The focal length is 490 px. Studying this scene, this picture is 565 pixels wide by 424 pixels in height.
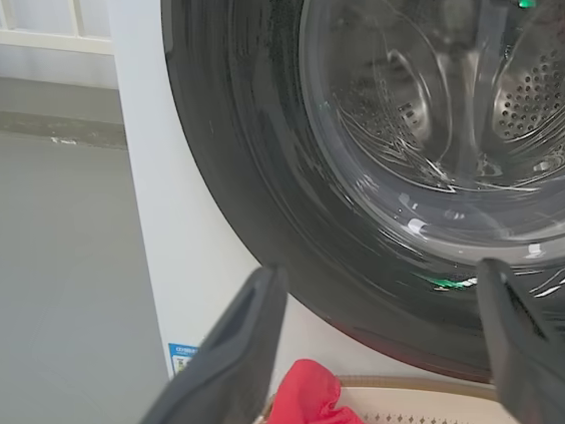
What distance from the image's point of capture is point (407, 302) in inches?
16.41

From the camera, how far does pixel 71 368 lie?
0.715m

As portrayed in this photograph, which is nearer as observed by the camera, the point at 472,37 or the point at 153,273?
the point at 472,37

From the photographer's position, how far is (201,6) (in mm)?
346

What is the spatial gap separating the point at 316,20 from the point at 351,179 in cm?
13.2

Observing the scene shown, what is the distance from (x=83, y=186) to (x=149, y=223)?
0.693m

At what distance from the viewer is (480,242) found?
401 mm

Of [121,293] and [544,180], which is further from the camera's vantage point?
[121,293]

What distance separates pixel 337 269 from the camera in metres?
0.425

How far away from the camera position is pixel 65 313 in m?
0.804

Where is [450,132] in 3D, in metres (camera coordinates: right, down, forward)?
(0.142, -0.068, 0.406)

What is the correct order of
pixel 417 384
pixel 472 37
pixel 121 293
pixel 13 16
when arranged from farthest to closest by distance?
pixel 13 16 → pixel 121 293 → pixel 417 384 → pixel 472 37

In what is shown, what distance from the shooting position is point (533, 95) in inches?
14.59

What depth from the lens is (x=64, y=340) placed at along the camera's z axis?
29.87 inches

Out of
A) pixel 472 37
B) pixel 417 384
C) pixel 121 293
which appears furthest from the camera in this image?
pixel 121 293

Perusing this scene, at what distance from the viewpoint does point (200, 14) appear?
34.9 cm

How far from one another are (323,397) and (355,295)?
0.117 metres

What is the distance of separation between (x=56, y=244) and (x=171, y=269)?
52.0cm

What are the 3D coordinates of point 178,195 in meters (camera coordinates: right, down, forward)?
(-0.089, -0.015, 0.461)

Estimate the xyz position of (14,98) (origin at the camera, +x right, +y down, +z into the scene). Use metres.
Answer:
(-0.632, -0.275, 1.318)

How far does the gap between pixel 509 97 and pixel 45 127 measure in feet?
3.768

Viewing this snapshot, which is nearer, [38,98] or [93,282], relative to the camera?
[93,282]

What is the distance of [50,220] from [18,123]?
38.7cm
